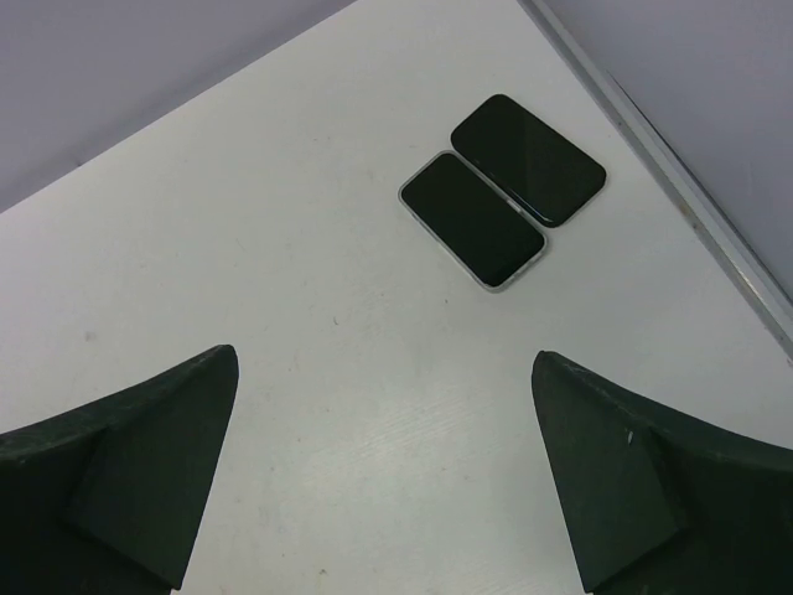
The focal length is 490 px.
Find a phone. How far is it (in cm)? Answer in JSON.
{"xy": [549, 176], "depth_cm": 45.2}
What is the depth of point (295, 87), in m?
0.590
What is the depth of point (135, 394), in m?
0.099
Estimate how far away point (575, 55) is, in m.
0.506
